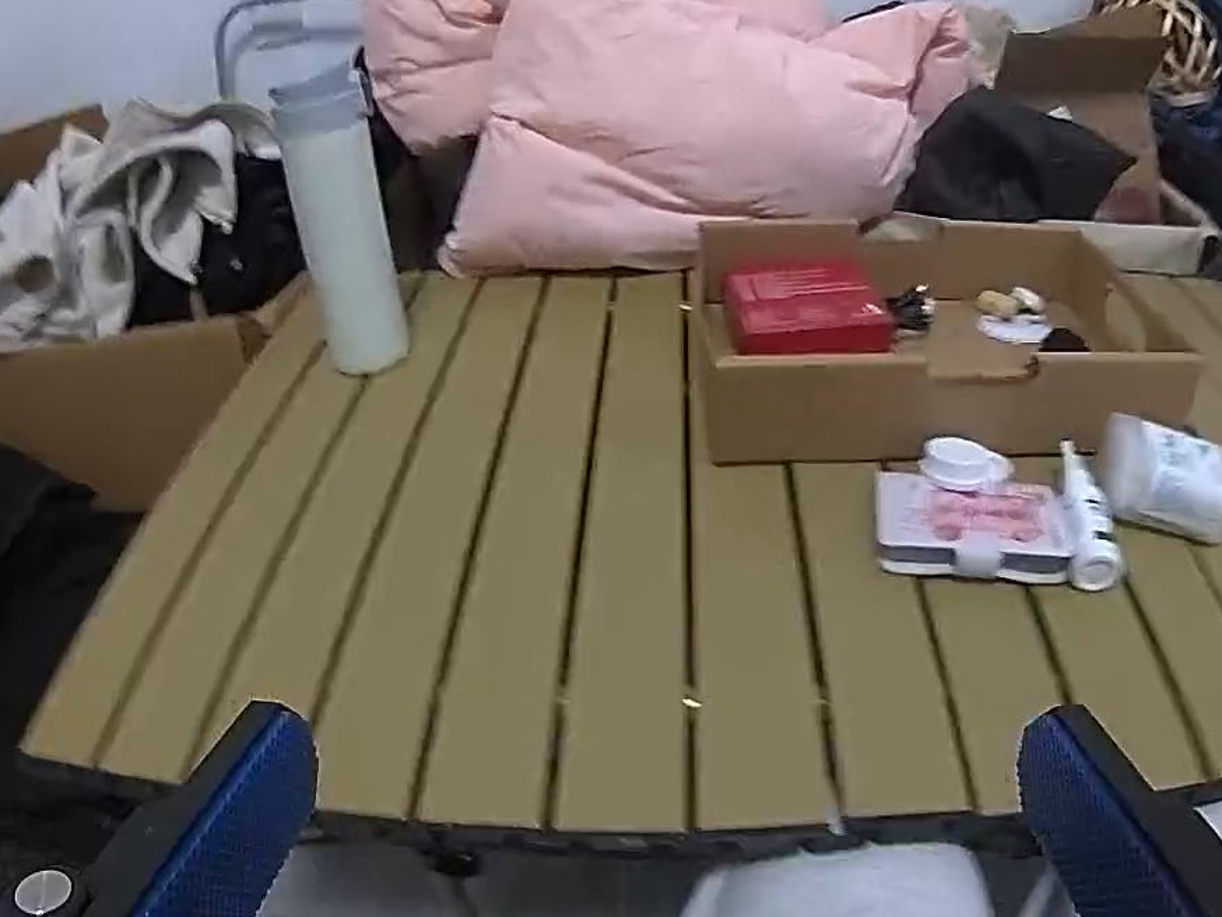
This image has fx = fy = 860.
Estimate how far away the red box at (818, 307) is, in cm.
58.2
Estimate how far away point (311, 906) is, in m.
0.74
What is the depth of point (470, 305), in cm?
67.8
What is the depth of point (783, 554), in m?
0.44
